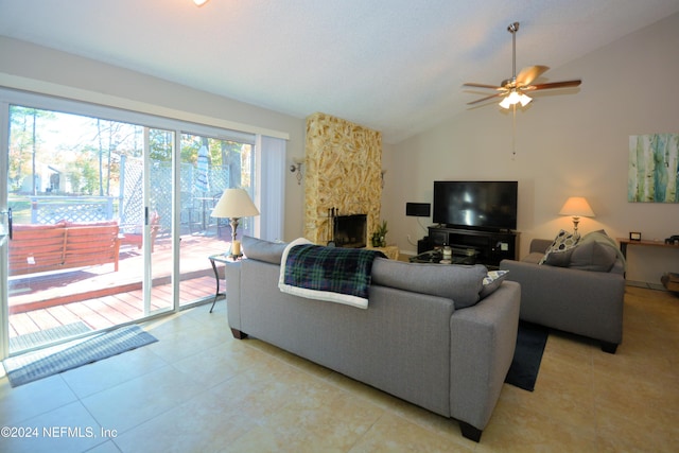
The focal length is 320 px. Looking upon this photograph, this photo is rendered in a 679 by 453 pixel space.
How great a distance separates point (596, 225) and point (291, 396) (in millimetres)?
5219

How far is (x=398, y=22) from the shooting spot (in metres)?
3.21

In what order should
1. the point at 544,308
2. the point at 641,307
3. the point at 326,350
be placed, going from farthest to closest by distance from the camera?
the point at 641,307, the point at 544,308, the point at 326,350

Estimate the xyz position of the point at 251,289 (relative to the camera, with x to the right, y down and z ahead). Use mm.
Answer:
(-700, 501, 2568)

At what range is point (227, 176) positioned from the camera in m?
3.90

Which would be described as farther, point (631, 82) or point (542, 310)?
point (631, 82)

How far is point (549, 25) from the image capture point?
12.5 feet

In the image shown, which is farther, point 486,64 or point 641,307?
point 486,64

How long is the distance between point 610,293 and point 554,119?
3.65 meters

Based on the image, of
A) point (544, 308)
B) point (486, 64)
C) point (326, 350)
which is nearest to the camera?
point (326, 350)

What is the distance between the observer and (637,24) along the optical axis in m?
4.31

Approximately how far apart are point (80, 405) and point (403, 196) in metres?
5.99

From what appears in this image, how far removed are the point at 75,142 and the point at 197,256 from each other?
1.58m

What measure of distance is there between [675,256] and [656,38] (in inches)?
117

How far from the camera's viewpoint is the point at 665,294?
13.7 ft

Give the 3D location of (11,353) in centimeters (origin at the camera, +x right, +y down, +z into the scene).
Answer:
(-249, 97, 243)

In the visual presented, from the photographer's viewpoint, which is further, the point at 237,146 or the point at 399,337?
the point at 237,146

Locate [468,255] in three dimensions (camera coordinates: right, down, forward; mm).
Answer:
(1793, 398, 4465)

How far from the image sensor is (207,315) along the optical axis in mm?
3336

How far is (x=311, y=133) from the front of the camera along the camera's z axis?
188 inches

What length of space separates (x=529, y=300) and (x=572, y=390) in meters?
0.96

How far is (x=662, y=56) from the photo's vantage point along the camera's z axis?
170 inches

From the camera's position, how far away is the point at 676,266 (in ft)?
14.5
